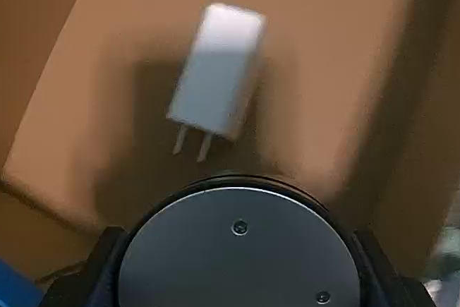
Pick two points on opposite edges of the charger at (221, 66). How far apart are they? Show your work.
Real size ≈ 6.0 cm
Edges: (200, 130), (241, 8)
Size in pixels = √((241 - 200)² + (130 - 8)²) = 129 px
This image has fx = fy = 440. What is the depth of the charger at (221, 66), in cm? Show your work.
Distance = focal length × real size / size in pixels = 440 × 6.0 / 129 = 20.5 cm
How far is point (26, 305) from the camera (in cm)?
13.8
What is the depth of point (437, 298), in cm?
20.1
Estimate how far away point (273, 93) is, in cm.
24.1
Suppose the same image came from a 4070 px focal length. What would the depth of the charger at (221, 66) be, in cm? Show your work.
Distance = focal length × real size / size in pixels = 4070 × 6.0 / 129 = 189.3 cm
